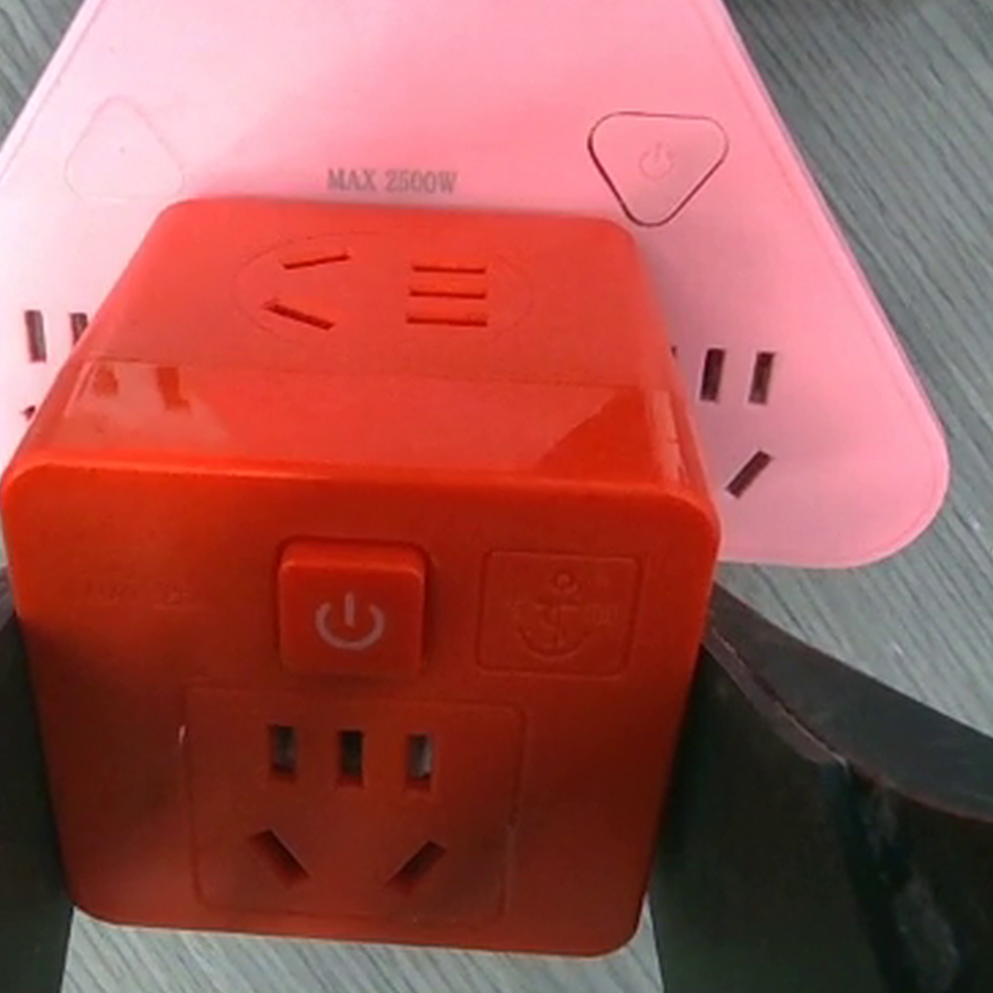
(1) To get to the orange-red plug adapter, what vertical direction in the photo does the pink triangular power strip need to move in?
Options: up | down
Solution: down
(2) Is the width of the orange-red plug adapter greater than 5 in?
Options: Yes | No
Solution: No
